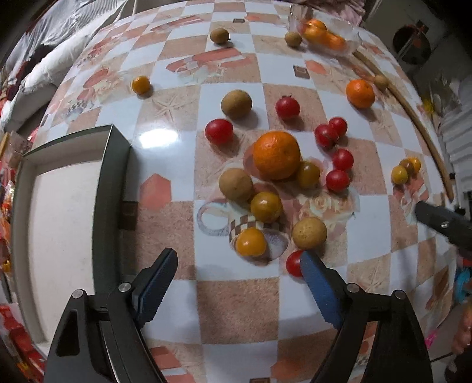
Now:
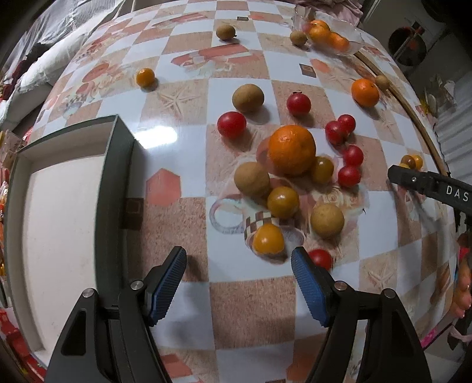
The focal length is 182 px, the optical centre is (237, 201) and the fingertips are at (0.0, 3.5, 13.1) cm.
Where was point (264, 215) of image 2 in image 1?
[248, 219]
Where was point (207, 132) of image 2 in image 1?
[196, 138]
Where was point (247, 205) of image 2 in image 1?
[232, 209]
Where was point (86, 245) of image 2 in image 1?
[85, 245]
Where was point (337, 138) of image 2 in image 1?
[326, 142]
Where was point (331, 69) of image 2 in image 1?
[327, 70]
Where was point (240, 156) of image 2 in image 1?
[227, 161]
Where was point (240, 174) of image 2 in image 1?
[223, 180]
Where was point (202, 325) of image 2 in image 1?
[189, 320]
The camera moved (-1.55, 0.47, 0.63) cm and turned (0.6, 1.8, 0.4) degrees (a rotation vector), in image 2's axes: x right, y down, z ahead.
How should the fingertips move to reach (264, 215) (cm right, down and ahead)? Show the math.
In image 1: (248, 219)
Lens distortion: small
With the camera's turn undone = (248, 219) rotated by (-0.6, -1.8, -0.4) degrees = (242, 221)
Parallax in x = 242 - 264 = -22 px
Pixels from centre = 242 - 237 = 5 px
Depth = (focal length * move right - pixels from centre * move ahead) / parallax = (182 * (-1.55) - 5 * 0.63) / (-22) = (-282.1 - 3.15) / (-22) = -285.25 / (-22) = 13.0 cm
Right of the camera = (x - centre x) * depth / focal length = (264 - 237) * 13.0 / 182 = 1.9 cm
Down from the camera = (y - centre y) * depth / focal length = (215 - 201) * 13.0 / 182 = 1.0 cm
Offset = (right, down, depth) - fingertips = (1.9, 1.0, 13.0) - (0.0, 3.5, 13.1) = (1.9, -2.5, -0.1) cm
If I closed now, would that point be between the fingertips? no
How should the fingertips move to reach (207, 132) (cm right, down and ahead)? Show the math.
In image 1: (196, 138)
Lens distortion: small
With the camera's turn undone = (196, 138) rotated by (-0.6, -1.8, -0.4) degrees = (190, 140)
Parallax in x = 190 - 207 = -17 px
Pixels from centre = 190 - 237 = -47 px
Depth = (focal length * move right - pixels from centre * move ahead) / parallax = (182 * (-1.55) - (-47) * 0.63) / (-17) = (-282.1 - (-29.61)) / (-17) = -252.49 / (-17) = 14.9 cm
Right of the camera ~ -2.6 cm
Down from the camera ~ -5.9 cm
Offset = (right, down, depth) - fingertips = (-2.6, -5.9, 14.9) - (0.0, 3.5, 13.1) = (-2.6, -9.4, 1.8) cm
If I closed now, would that point be between the fingertips? no
